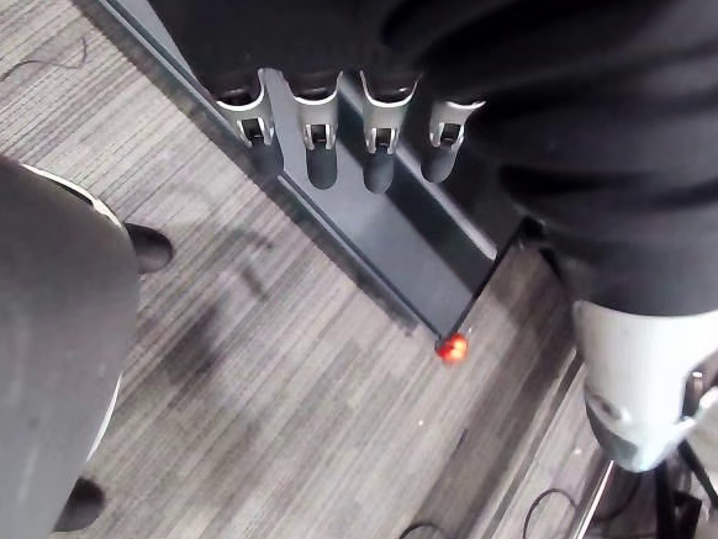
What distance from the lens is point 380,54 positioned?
0.075 meters

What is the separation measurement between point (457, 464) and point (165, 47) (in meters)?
0.816

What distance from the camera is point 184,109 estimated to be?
1.793 ft

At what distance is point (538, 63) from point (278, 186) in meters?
0.576

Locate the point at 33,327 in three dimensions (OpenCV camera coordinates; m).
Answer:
(-0.124, 0.022, 0.146)

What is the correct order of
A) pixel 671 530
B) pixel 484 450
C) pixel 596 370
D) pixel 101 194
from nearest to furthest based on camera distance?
pixel 596 370
pixel 101 194
pixel 484 450
pixel 671 530

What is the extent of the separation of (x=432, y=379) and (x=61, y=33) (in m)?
0.769

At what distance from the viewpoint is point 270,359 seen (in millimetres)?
598

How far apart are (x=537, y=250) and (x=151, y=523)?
33.54 inches

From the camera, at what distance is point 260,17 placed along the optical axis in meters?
0.071

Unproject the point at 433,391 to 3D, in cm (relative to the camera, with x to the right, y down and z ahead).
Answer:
(14.4, 23.5, 72.0)

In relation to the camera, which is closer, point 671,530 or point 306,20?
point 306,20

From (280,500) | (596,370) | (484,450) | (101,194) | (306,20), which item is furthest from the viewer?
(484,450)

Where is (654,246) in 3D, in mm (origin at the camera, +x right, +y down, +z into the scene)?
(55, -4, 69)

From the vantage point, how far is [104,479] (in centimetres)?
50.9

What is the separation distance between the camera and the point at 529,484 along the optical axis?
82.7 centimetres

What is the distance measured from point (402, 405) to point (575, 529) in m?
0.396

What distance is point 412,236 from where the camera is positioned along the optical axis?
0.539 metres

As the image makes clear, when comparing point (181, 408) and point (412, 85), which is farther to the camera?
point (181, 408)

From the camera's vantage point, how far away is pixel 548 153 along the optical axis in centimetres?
6.5

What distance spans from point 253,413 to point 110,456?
190 millimetres

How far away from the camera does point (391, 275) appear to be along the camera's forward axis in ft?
1.723

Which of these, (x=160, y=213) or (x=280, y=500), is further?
(x=280, y=500)
